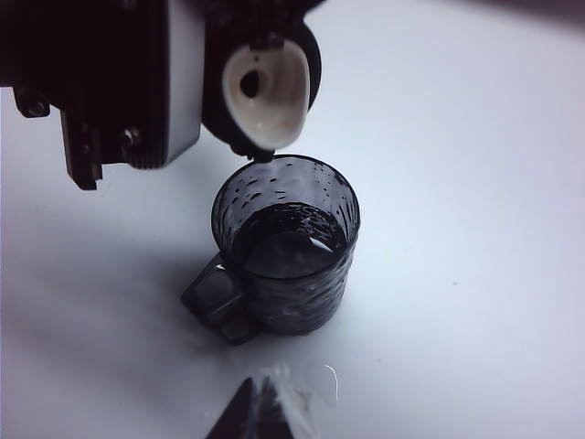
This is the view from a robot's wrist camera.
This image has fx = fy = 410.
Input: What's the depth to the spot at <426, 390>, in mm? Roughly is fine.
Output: 257
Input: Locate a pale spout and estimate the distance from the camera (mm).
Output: <266, 91>, 185 millimetres
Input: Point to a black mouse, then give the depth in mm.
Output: not visible
